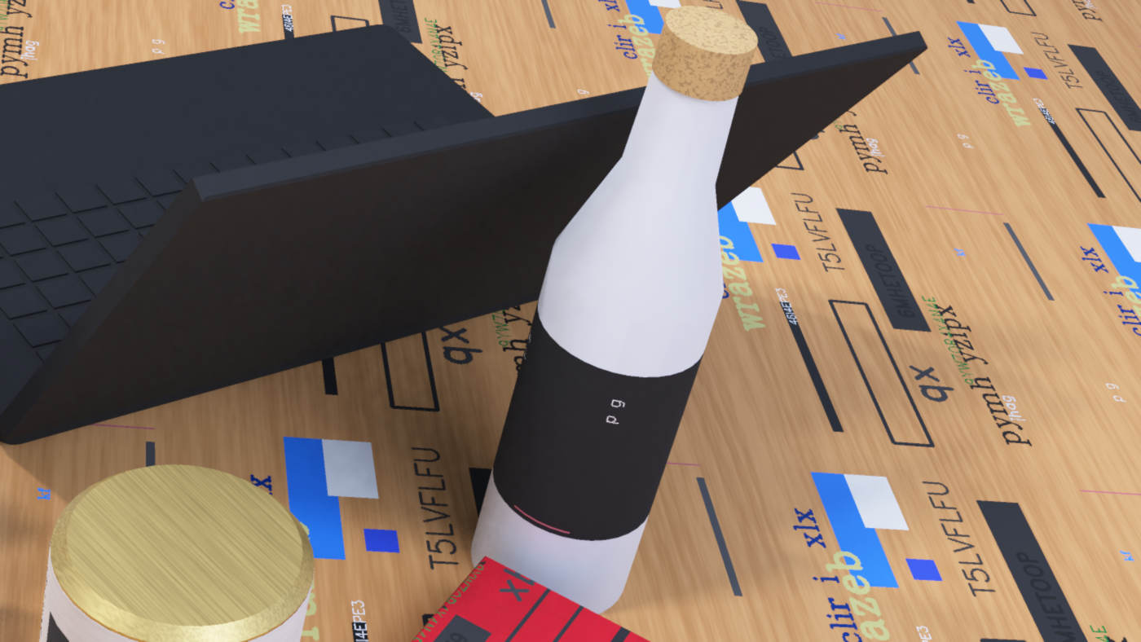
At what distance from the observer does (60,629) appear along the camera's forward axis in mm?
557

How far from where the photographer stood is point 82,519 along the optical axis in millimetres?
566

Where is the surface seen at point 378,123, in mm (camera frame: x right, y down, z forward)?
(-92, -95, 969)

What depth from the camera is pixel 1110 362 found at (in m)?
0.97

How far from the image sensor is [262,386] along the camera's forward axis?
80.7cm

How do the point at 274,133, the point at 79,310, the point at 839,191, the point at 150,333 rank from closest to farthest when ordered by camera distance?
the point at 150,333, the point at 79,310, the point at 274,133, the point at 839,191

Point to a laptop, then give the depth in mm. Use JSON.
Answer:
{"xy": [309, 218], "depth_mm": 644}

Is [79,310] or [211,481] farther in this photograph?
[79,310]

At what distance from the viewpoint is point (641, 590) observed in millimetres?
762

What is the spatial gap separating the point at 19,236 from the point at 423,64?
0.27m

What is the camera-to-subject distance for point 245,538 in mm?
575

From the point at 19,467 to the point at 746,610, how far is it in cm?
27.7

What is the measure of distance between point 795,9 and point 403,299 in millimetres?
493

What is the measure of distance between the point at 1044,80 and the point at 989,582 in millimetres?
484

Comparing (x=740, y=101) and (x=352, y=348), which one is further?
(x=352, y=348)

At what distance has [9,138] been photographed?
0.89 meters

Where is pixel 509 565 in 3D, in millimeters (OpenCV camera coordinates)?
(-22, 89, 731)

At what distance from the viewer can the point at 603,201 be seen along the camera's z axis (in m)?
0.66
